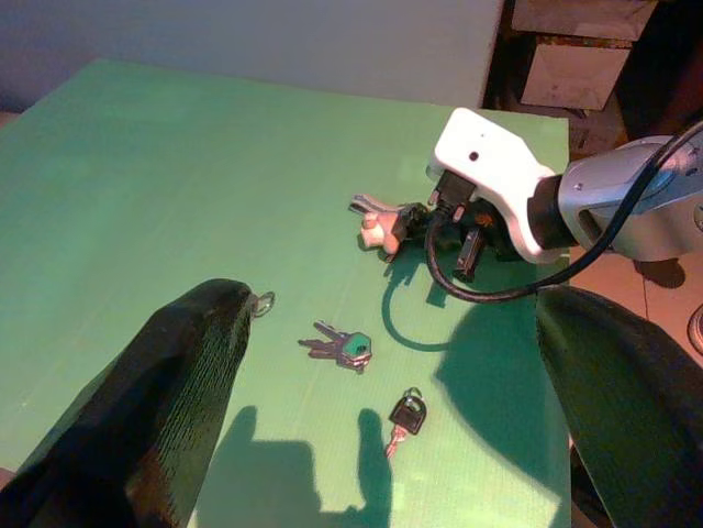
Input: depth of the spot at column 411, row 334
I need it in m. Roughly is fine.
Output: 0.33 m
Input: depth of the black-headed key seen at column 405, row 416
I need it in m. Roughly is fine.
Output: 0.29 m
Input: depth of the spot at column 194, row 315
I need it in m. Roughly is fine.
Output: 0.08 m
